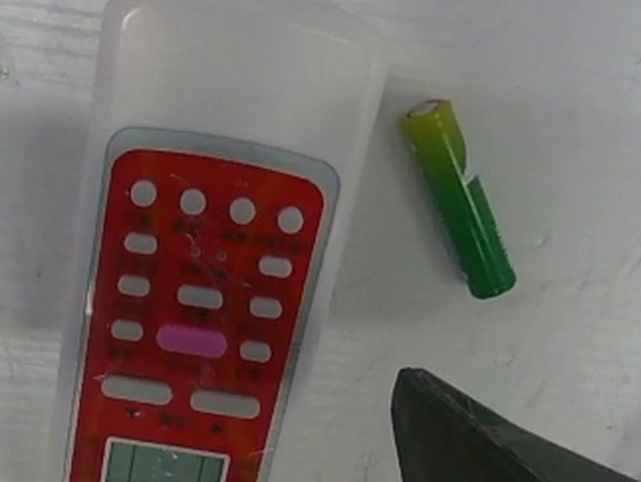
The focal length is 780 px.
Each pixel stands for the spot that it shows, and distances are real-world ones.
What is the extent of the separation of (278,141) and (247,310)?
0.122 feet

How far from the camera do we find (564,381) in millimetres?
197

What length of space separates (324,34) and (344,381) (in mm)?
80

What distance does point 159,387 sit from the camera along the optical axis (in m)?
0.163

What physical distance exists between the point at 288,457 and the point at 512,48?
0.108m

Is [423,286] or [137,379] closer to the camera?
[137,379]

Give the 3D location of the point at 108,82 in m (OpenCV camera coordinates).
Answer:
(-0.045, -0.033, 0.162)

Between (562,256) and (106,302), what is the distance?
4.07 inches

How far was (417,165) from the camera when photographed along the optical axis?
175mm

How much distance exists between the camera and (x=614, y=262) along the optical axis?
0.620 feet

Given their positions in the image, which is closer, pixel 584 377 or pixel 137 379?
pixel 137 379

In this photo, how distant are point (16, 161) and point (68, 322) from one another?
0.039 m

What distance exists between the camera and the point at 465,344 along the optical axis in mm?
190

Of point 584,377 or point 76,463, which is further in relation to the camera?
point 584,377

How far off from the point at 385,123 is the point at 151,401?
0.255 feet

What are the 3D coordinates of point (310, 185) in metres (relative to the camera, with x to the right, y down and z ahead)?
(-0.002, -0.011, 0.157)

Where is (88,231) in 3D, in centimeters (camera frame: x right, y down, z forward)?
(-5.2, -0.2, 17.0)

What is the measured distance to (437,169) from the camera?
0.167 metres

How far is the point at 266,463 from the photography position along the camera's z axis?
6.81 inches

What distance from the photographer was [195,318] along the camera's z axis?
0.160 meters

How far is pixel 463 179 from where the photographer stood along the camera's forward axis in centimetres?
16.8
